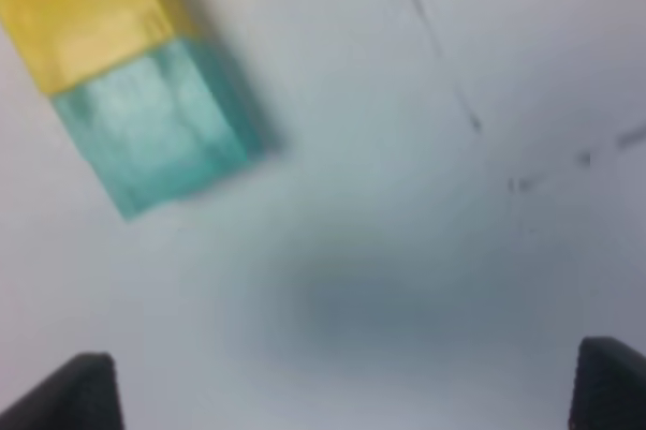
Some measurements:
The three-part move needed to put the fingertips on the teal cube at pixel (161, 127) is 0.042 meters to the left, 0.028 meters up and 0.071 meters forward.
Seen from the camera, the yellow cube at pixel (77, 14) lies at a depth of 0.164 meters.
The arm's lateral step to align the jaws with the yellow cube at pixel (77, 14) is 0.060 meters to the left.
